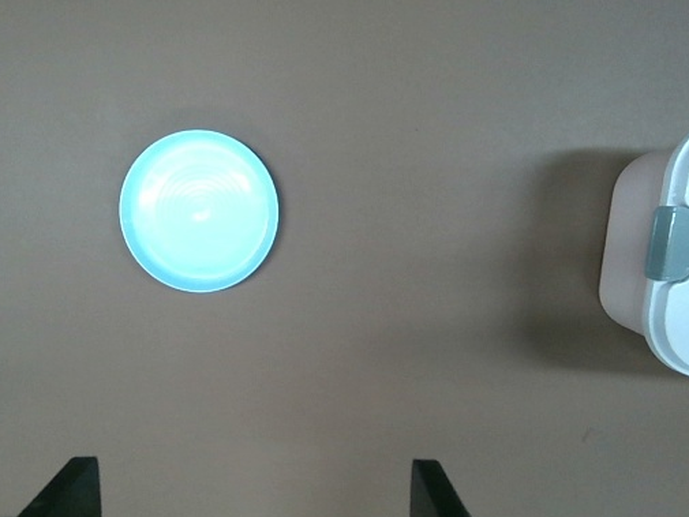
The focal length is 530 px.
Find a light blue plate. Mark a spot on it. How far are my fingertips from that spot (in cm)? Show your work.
Where the fingertips would meet: at (255, 489), depth ≈ 16.4 cm
Light blue plate: at (197, 195), depth ≈ 61.4 cm
Forward = object depth - fingertip depth = 61.4 - 16.4 = 45.0 cm
Right of the fingertips ≈ -9.5 cm
Down from the fingertips ≈ -17.1 cm
Total distance = sqrt(forward^2 + right^2 + down^2) = sqrt(45.0^2 + (-9.5)^2 + (-17.1)^2) = 49.1 cm
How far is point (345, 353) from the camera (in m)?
0.640
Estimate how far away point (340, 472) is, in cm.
66.2
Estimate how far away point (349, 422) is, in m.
0.652
